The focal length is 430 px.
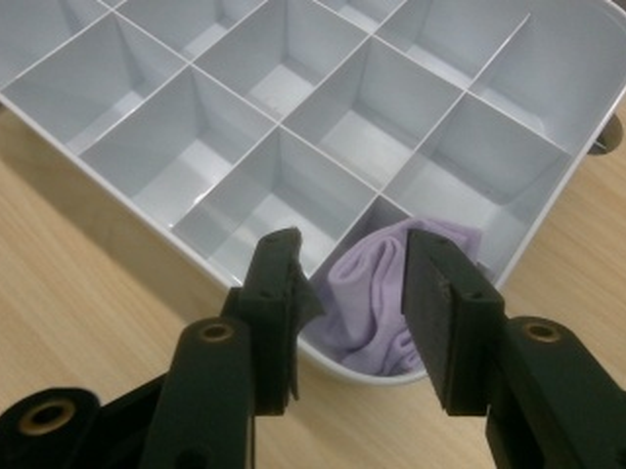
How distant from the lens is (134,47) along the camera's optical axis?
9.99 inches

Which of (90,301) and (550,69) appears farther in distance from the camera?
(550,69)

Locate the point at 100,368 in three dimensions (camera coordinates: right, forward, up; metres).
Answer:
(-0.110, 0.220, -0.070)

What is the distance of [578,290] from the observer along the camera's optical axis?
240 millimetres

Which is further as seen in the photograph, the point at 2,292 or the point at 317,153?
the point at 2,292

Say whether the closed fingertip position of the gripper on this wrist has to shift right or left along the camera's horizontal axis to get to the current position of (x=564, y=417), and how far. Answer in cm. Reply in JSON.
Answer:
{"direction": "right", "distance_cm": 2.1}

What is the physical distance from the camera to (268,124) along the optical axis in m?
0.216

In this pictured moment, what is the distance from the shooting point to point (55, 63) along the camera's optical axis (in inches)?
9.07

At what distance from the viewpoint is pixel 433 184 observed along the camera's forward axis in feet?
0.849

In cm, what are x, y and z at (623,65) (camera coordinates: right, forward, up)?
(15.7, 21.4, 8.6)

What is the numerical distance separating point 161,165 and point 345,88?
120 mm

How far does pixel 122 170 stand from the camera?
234 millimetres

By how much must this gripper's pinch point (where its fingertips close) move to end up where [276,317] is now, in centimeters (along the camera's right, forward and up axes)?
(-1.5, -3.8, -0.8)

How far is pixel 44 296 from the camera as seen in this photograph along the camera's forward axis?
23.3 centimetres

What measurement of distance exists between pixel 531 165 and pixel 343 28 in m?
0.129

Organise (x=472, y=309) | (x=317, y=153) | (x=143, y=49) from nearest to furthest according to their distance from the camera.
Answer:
(x=472, y=309)
(x=317, y=153)
(x=143, y=49)

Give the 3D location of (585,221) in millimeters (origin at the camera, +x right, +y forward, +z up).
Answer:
(165, 256, 8)

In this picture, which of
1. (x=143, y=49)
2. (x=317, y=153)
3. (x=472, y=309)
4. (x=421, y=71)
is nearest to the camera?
(x=472, y=309)

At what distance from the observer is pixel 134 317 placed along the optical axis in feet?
0.753

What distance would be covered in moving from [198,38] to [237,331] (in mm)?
288

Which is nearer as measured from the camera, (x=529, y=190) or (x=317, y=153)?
(x=317, y=153)

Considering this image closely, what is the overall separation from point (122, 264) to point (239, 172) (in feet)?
0.298

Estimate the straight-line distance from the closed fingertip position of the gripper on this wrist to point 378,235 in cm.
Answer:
7.0

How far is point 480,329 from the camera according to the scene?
0.237ft

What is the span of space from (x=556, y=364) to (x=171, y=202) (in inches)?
9.12

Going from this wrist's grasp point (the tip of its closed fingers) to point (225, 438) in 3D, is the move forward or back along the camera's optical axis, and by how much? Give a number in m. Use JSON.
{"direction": "back", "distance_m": 0.063}

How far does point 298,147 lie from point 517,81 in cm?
15.9
